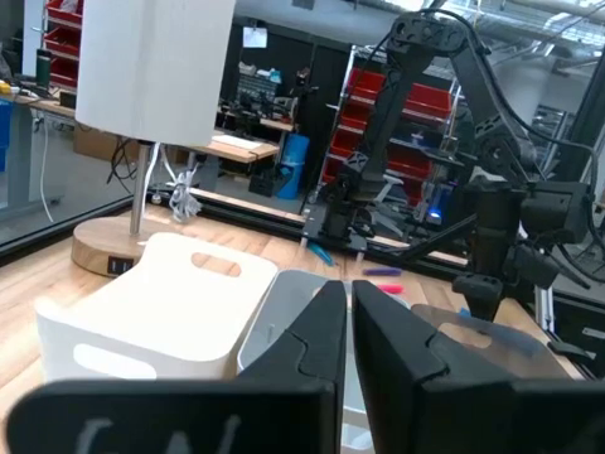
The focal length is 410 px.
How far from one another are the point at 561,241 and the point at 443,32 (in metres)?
0.340

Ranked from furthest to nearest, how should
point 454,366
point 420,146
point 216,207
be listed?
point 420,146
point 216,207
point 454,366

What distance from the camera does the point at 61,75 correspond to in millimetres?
3629

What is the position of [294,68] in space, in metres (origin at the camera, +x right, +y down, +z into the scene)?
(-0.067, -1.346, 3.481)

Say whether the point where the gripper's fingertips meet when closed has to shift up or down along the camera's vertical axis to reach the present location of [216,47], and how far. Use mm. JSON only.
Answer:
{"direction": "up", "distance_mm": 229}

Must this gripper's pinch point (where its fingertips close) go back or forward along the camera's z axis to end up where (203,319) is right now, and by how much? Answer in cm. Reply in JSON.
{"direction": "forward", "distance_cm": 27.5}

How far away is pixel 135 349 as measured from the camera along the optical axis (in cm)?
26.0

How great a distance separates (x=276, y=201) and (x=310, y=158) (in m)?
0.521

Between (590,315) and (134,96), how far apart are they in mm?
836

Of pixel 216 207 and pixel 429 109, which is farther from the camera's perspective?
pixel 429 109

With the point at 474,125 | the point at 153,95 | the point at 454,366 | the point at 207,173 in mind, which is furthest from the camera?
the point at 207,173

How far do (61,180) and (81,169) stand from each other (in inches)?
16.07

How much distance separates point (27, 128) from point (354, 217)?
2216 millimetres

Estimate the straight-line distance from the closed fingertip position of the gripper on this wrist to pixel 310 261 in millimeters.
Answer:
587

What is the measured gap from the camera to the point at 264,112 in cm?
352.0

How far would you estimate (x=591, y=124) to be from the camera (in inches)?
26.59

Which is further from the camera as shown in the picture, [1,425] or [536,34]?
[536,34]

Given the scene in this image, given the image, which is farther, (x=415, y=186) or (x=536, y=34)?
(x=536, y=34)

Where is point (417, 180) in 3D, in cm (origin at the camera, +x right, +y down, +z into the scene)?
(99.3, -39.5, 348.1)

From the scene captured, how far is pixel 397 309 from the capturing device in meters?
0.085

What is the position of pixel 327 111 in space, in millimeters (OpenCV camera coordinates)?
(216, -996, 3531)

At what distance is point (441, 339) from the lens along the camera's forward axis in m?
0.071

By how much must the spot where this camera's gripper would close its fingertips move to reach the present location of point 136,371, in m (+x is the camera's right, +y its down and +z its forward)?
(-0.119, 0.072, 0.153)

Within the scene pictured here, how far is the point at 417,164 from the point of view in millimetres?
3466

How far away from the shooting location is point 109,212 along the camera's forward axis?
2.115 feet

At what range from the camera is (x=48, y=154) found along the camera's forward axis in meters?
3.523

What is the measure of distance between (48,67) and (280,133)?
5.674ft
